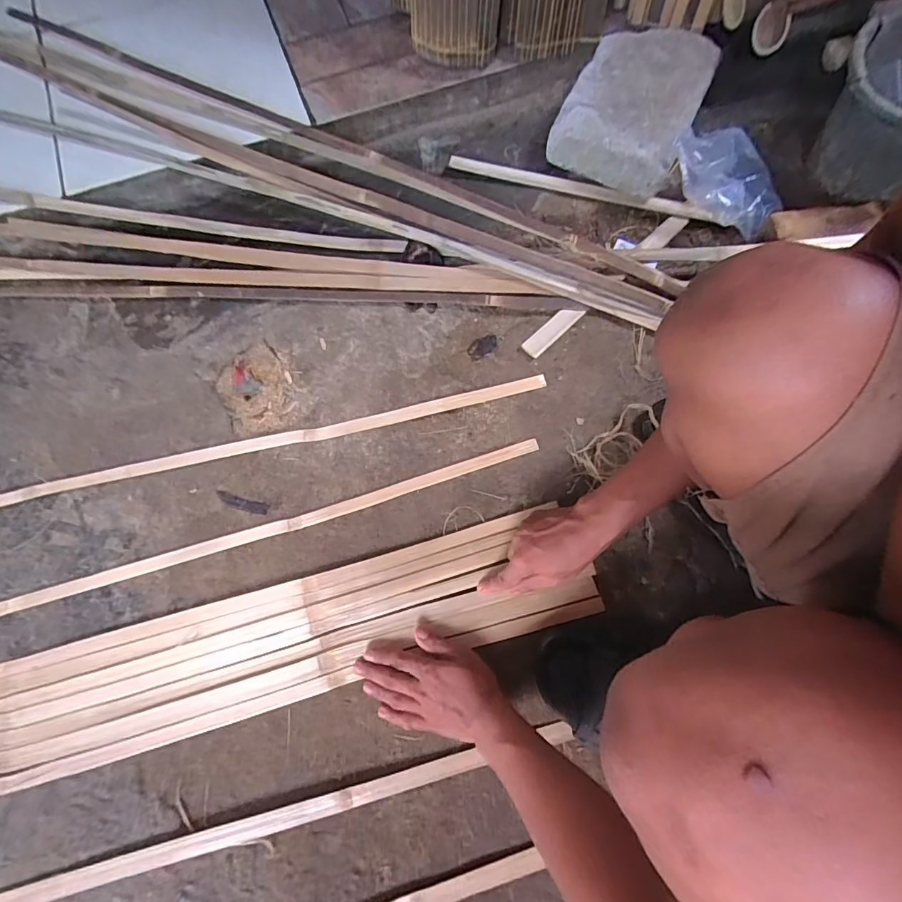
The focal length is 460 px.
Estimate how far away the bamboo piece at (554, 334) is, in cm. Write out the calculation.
Edges: (529, 357), (583, 309)
Physical size: about 10.8 cm
Size in the image = sqrt((583 - 529)^2 + (357 - 309)^2) = 72 px
Depth = focal length * physical size / size in the image = 460 * 10.8 / 72 = 69.0 cm
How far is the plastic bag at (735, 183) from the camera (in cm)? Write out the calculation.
Edges: (742, 128), (742, 237)
Physical size: about 16.7 cm
Size in the image = 237 - 128 = 109 px
Depth = focal length * physical size / size in the image = 460 * 16.7 / 109 = 70.5 cm
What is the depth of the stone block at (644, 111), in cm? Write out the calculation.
Edges: (669, 28), (601, 185)
Physical size: about 28.7 cm
Size in the image = sqrt((669 - 601)^2 + (185 - 28)^2) = 171 px
Depth = focal length * physical size / size in the image = 460 * 28.7 / 171 = 77.2 cm
